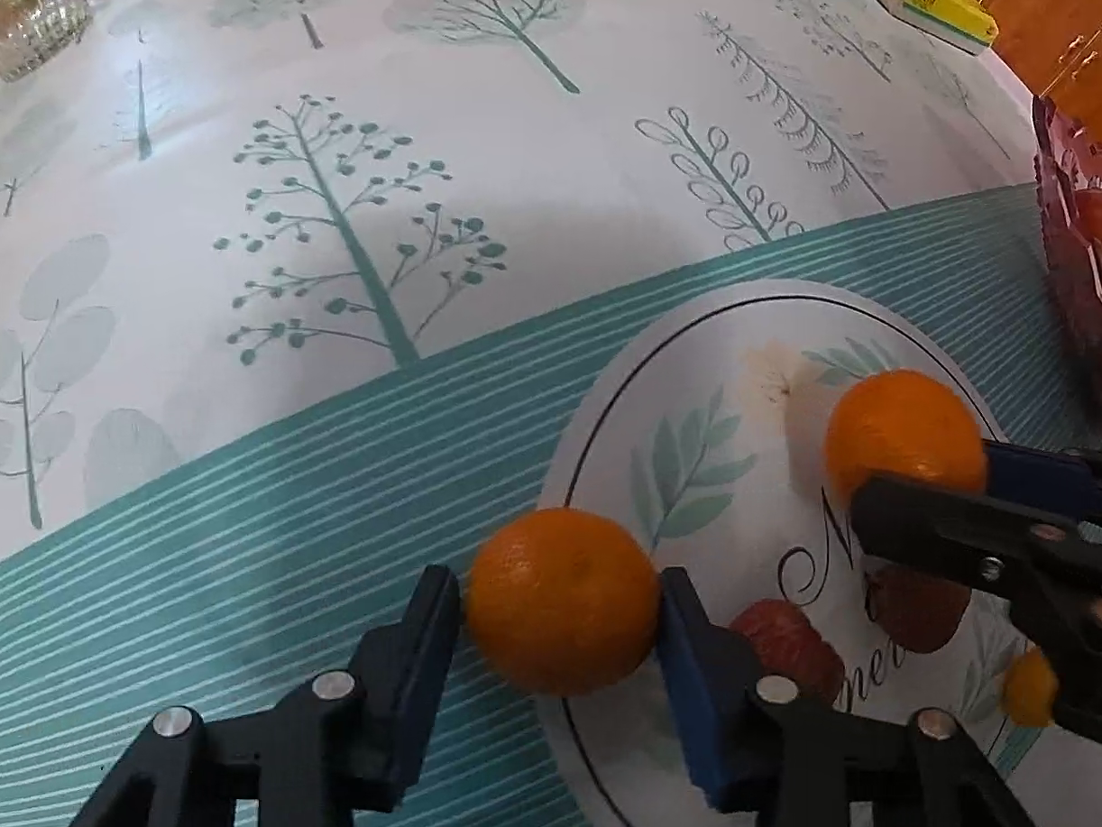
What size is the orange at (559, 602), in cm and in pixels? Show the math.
Real span ≈ 3.8 cm
Edge pixels: (466, 602), (658, 602)
Span in the image = 658 − 466 = 192 px
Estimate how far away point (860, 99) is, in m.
0.219
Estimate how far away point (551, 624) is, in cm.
9.7
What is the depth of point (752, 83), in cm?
20.2
